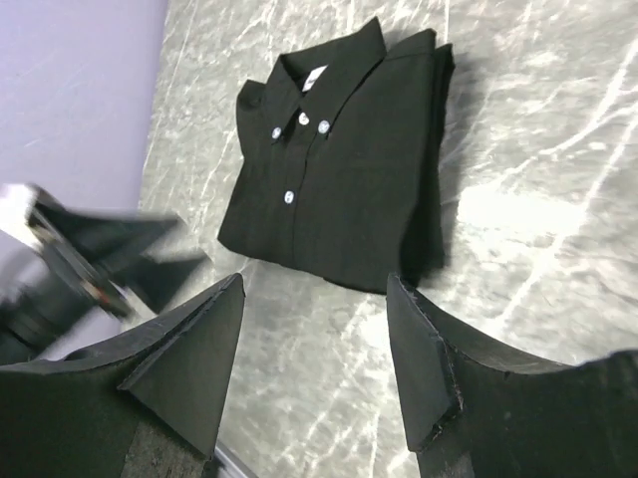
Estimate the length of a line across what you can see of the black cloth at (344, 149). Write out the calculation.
Physical size ~ 22.6 cm
Endpoints: (326, 279), (361, 29)
Size in the image = sqrt((361 - 326)**2 + (279 - 29)**2) = 252 px
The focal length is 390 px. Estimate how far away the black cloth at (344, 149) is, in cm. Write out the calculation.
Depth = focal length * physical size / size in the image = 390 * 22.6 / 252 = 35.0 cm
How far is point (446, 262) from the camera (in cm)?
31.4
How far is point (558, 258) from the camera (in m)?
0.26
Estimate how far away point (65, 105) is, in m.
0.64
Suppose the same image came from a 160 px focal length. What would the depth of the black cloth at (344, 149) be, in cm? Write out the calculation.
Depth = focal length * physical size / size in the image = 160 * 22.6 / 252 = 14.3 cm
